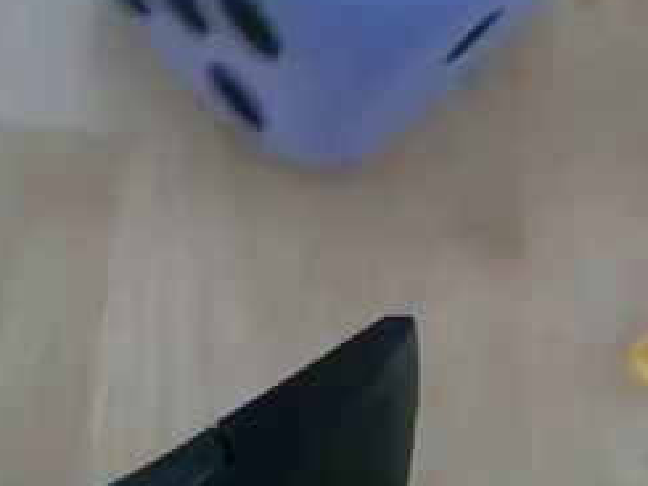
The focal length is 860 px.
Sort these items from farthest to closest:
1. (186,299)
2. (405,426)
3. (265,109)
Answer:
(186,299) > (265,109) > (405,426)

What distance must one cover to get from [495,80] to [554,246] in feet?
0.150

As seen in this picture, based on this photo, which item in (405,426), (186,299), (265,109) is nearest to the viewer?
(405,426)

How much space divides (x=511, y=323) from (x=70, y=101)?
0.108 meters

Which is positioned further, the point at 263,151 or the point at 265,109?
the point at 263,151

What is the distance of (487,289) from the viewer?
0.201 metres

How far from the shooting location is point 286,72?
0.154 metres

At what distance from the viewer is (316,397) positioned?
0.083 metres

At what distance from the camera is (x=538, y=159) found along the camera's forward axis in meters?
0.212

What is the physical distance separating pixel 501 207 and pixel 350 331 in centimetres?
4.8

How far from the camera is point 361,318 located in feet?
0.642

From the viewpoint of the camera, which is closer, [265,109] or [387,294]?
[265,109]

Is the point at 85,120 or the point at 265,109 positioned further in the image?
the point at 85,120

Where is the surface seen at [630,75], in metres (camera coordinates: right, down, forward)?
(0.084, -0.046, 0.223)

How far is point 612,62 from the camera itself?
223mm

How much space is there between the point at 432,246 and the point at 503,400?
0.128 ft

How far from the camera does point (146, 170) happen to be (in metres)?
0.198

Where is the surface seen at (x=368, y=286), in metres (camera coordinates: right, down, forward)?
(0.011, 0.010, 0.198)

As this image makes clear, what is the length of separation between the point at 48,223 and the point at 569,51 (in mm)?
132

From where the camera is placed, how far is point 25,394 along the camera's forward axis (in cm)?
18.3

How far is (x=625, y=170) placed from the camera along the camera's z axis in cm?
21.5

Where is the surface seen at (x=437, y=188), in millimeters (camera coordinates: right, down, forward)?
(28, -13, 206)

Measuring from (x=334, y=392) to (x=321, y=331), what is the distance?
0.109m
